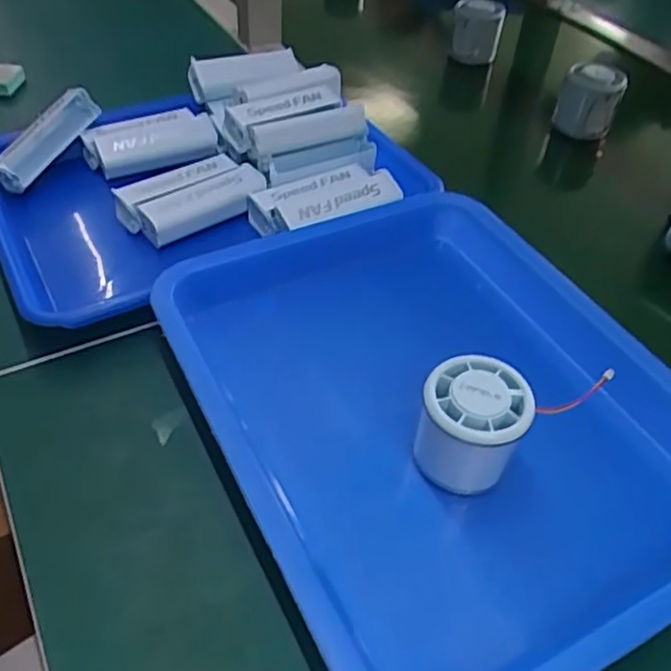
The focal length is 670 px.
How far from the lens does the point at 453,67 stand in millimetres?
835

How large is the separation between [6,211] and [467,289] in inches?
15.11

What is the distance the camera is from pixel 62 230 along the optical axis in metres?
0.543

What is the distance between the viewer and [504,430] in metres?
0.339

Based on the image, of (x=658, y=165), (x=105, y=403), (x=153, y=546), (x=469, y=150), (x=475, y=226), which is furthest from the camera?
(x=469, y=150)

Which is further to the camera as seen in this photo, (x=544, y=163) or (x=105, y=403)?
(x=544, y=163)

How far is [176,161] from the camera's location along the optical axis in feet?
1.879

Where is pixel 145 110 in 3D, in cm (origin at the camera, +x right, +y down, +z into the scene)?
(-17.7, -21.1, 62.7)

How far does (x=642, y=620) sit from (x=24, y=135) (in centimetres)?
57.7

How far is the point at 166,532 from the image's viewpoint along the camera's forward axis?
0.363m

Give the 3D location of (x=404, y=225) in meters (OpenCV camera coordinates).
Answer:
(0.053, -0.085, 0.516)

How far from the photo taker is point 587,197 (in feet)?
3.188

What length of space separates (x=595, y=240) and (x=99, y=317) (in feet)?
2.636

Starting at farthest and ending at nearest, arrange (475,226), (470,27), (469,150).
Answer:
(469,150), (470,27), (475,226)

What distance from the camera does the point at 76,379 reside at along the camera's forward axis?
1.438 feet

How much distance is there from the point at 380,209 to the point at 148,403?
22.7 centimetres

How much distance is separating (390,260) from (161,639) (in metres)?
0.311

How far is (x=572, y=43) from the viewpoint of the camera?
985 mm

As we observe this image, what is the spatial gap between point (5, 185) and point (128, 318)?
0.650 ft

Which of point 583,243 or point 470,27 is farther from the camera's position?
point 583,243

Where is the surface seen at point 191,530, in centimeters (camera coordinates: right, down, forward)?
(-7.8, 10.6, 36.4)

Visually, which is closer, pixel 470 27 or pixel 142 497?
pixel 142 497

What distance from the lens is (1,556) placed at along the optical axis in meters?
0.681
